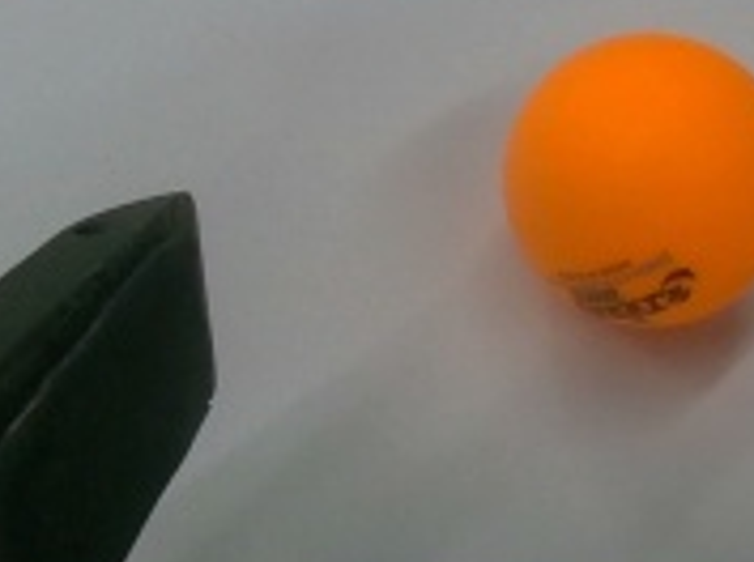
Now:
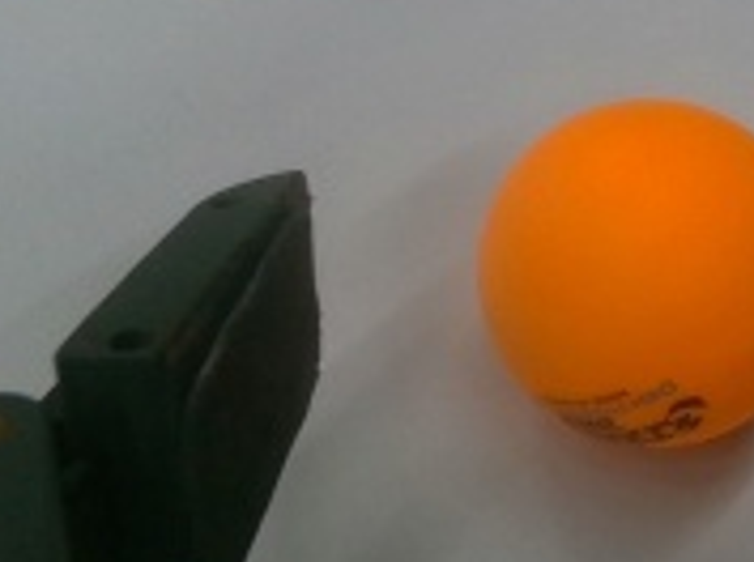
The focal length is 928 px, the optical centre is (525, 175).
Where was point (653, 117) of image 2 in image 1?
[652, 45]
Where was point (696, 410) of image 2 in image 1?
[686, 282]
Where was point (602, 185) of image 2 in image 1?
[611, 96]
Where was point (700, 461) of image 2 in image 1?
[687, 353]
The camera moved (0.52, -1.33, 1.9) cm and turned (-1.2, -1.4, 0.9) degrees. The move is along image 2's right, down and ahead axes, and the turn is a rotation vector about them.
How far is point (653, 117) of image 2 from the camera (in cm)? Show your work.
Match in image 1: (652, 45)
Lens distortion: small
Without the rotation = (652, 45) rotated by (1.2, 1.4, -0.9) degrees = (673, 22)
Disparity in y = 22 - 117 = -95 px
Pixels from centre = 22 - 175 = -153 px
Depth = (focal length × move down - pixels from centre × move ahead) / disparity = (928 × (-1.33) - (-153) × 1.9) / (-95) = (-1234.24 - (-290.7)) / (-95) = -943.54 / (-95) = 9.9 cm
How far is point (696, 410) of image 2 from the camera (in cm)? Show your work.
Match in image 1: (686, 282)
Lens distortion: small
Without the rotation = (686, 282) rotated by (1.2, 1.4, -0.9) degrees = (711, 260)
Disparity in y = 260 - 410 = -150 px
Pixels from centre = 260 - 175 = 85 px
Depth = (focal length × move down - pixels from centre × move ahead) / disparity = (928 × (-1.33) - 85 × 1.9) / (-150) = (-1234.24 - 161.5) / (-150) = -1395.74 / (-150) = 9.3 cm
